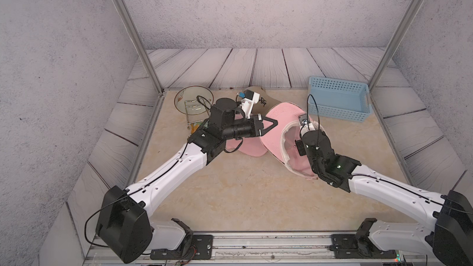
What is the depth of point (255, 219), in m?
0.806
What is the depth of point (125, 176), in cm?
94.9
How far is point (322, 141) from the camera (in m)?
0.584
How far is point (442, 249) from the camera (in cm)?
42.5
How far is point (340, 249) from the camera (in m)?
0.735
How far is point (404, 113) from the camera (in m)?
0.998
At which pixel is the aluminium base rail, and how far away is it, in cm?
(201, 252), 73.2 cm
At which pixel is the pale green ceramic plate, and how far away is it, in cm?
(186, 101), 100.6 cm
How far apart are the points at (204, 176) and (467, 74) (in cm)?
98.1
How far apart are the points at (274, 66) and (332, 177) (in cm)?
70.5
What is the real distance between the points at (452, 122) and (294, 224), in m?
0.652
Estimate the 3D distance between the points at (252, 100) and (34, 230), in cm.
64.7
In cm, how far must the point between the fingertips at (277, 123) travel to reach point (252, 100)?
11.6
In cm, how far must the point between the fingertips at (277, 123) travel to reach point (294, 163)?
17.7
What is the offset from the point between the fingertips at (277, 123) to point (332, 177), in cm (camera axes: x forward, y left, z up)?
-13.8, -12.7, -12.9
